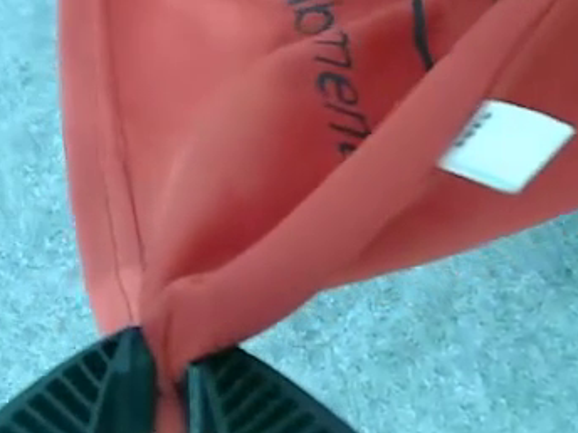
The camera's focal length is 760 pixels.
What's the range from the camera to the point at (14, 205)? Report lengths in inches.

11.5 inches

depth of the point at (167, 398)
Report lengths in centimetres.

12.6 centimetres

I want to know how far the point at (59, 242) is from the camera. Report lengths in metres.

0.291 metres

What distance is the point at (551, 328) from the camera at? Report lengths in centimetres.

26.2 centimetres

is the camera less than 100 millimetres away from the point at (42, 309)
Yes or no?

no

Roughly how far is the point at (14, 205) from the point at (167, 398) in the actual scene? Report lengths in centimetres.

19.2 centimetres

